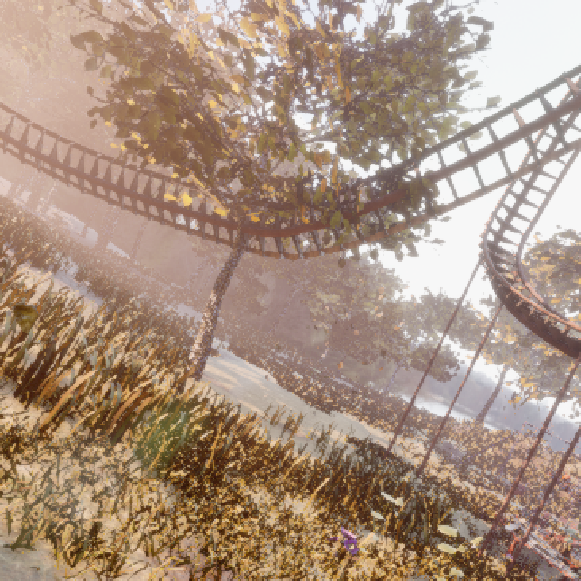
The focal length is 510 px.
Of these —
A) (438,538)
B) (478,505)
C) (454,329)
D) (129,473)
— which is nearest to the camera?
(129,473)

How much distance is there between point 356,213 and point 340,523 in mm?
11120

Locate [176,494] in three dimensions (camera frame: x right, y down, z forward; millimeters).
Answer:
(-1804, 3272, 7690)

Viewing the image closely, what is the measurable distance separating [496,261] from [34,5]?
3764 cm

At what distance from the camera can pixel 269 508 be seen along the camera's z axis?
1107 cm

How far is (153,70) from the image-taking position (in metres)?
18.2

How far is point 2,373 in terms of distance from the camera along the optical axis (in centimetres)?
865

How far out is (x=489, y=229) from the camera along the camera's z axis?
93.5 feet

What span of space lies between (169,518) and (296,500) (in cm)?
740

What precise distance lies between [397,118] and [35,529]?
19.1m

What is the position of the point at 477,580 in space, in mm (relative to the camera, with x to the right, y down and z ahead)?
(5247, 8176, 13317)

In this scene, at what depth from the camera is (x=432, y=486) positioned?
81.8ft

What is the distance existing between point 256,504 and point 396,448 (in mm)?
25843

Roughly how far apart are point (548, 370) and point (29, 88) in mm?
75161

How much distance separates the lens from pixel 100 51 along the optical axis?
19.4m

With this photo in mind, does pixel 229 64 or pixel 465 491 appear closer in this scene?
pixel 229 64

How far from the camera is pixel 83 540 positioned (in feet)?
15.8

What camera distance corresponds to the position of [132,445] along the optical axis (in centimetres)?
927

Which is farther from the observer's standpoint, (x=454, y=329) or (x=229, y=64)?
(x=454, y=329)

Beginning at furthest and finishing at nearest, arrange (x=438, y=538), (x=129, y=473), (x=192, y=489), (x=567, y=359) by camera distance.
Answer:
(x=567, y=359) > (x=438, y=538) > (x=192, y=489) > (x=129, y=473)

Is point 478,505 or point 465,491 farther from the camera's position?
point 465,491

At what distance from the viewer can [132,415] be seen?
7.78 m

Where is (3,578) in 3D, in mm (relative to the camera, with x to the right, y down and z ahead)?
(-2405, 2427, 3955)
